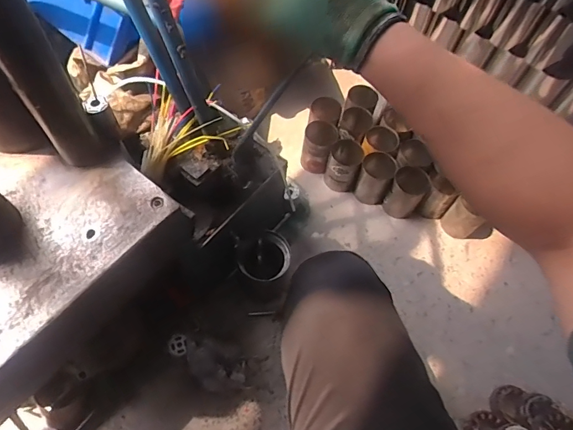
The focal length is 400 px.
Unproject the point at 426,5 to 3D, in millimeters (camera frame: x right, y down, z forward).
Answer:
(491, -735, 1423)

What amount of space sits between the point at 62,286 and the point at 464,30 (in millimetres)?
1441

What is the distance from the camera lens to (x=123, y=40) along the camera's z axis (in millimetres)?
794

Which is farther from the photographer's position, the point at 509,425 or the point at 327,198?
the point at 327,198

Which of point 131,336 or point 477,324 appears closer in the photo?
point 131,336

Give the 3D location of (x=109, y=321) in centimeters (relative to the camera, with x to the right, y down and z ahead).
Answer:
(-38.4, 23.2, 87.9)

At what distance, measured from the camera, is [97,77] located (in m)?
0.806

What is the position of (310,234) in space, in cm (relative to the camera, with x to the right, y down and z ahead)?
(6.8, 5.4, 112.0)

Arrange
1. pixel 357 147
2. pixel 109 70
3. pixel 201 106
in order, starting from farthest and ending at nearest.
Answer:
pixel 357 147
pixel 109 70
pixel 201 106

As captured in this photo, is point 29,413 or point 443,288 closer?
point 29,413

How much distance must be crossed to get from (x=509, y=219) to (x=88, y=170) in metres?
0.585

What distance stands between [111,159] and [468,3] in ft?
4.205

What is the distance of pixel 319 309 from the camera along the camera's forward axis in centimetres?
50.7

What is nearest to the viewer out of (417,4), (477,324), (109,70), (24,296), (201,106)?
(24,296)

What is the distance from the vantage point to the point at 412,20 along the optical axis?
1.528m

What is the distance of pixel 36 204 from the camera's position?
1.992 ft

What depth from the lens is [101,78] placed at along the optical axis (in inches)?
31.54

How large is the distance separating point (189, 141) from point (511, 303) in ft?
2.838

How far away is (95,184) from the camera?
0.626m

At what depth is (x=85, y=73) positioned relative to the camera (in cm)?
81.3

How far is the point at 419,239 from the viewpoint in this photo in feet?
3.634

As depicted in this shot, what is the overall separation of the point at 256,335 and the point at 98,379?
0.349 meters

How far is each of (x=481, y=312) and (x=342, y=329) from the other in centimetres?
66.4
